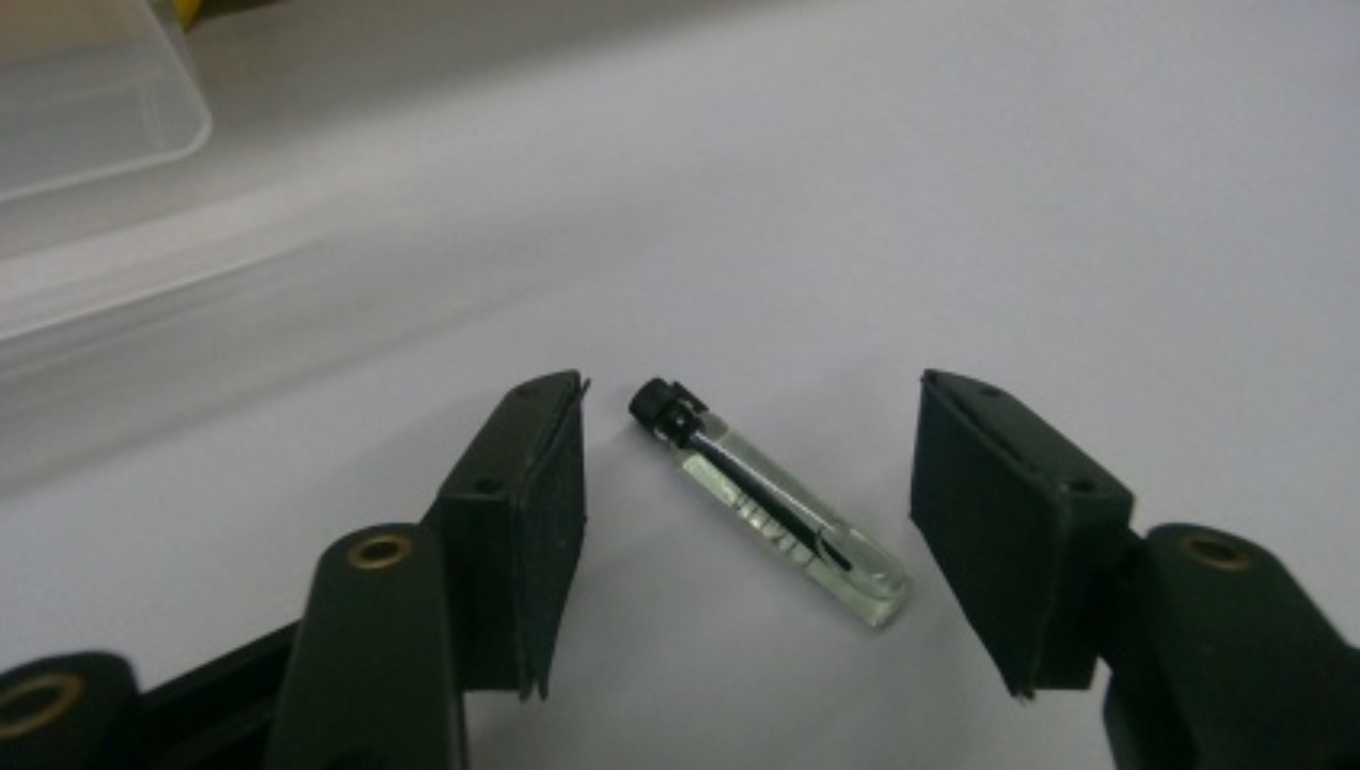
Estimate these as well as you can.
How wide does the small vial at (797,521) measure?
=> 1.0 centimeters.
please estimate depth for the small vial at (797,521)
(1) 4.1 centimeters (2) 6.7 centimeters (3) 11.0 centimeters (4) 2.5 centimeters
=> (3) 11.0 centimeters
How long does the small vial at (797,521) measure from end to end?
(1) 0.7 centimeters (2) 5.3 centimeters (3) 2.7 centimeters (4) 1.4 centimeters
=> (2) 5.3 centimeters
